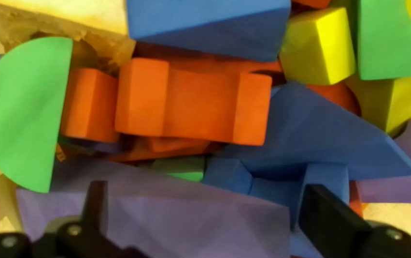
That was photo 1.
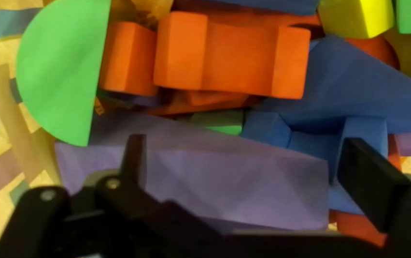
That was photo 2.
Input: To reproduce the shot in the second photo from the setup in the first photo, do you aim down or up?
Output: down
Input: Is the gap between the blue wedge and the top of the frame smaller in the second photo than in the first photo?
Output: yes
